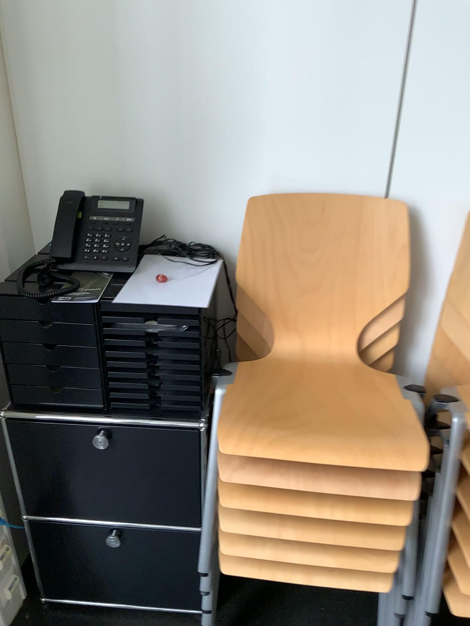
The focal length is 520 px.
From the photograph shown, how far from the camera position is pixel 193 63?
1.27 metres

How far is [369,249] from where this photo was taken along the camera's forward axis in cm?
132

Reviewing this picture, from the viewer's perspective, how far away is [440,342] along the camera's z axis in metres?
1.38

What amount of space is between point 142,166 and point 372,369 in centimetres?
82

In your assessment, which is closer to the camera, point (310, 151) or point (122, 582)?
point (310, 151)

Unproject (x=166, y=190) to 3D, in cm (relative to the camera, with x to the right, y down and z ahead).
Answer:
(-19, -32, 143)

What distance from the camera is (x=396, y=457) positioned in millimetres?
1021

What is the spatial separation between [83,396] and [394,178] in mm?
963

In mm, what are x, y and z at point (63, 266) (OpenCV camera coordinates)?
(-413, -96, 1262)

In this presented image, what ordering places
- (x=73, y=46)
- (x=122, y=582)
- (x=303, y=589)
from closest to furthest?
(x=73, y=46) < (x=122, y=582) < (x=303, y=589)

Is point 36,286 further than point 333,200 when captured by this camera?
No

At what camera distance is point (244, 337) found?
1445 mm

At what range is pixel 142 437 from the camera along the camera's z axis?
1287 mm

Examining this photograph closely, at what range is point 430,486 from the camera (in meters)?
1.20

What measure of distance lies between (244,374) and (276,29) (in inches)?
32.2

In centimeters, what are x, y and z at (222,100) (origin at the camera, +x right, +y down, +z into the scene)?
(-3, -51, 130)

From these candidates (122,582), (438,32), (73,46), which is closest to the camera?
(438,32)

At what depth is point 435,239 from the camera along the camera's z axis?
53.3 inches

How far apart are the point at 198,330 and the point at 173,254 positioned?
0.29 metres

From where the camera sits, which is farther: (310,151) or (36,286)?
(310,151)

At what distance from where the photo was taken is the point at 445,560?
1.20 meters

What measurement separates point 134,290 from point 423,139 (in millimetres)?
783

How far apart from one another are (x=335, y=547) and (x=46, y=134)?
127 centimetres
